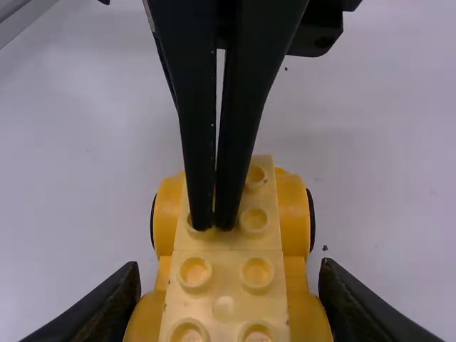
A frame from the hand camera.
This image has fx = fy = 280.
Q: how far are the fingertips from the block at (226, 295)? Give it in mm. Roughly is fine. My estimate: 25 millimeters.
